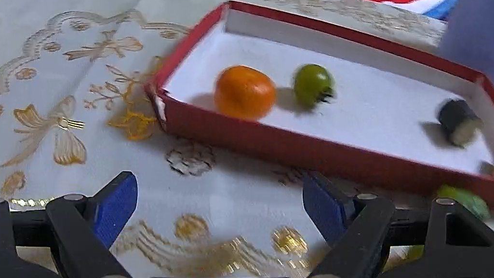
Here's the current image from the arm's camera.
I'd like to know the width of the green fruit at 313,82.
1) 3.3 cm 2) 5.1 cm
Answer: 1
